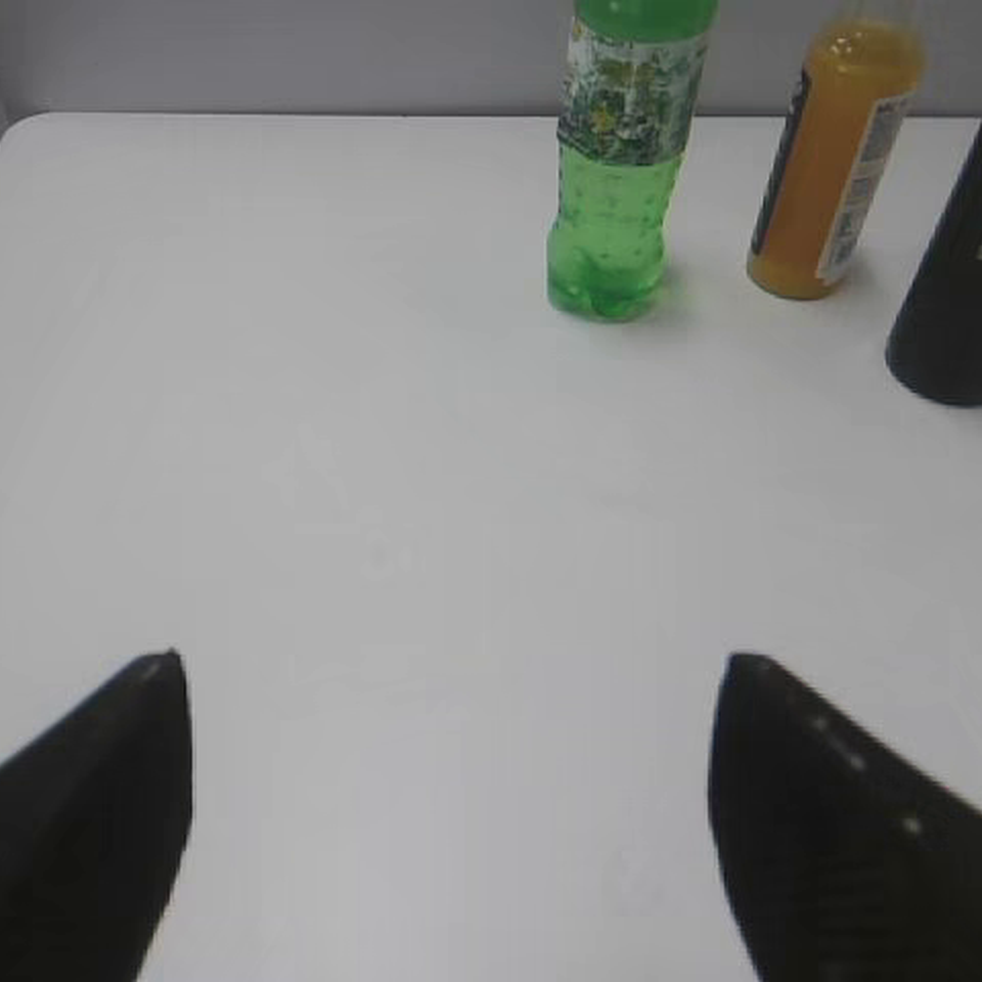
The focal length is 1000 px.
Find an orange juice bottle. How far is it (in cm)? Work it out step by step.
Location: (864, 66)
Edge pixels: (785, 124), (887, 163)
Apparent size = √((887 - 785)² + (163 - 124)²) = 109 px
Actual size ≈ 4.7 cm
Distance = focal length × actual size / apparent size = 1000 × 4.7 / 109 = 43.1 cm
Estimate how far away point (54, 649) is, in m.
0.358
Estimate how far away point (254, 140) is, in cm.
59.3
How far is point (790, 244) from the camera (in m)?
0.477
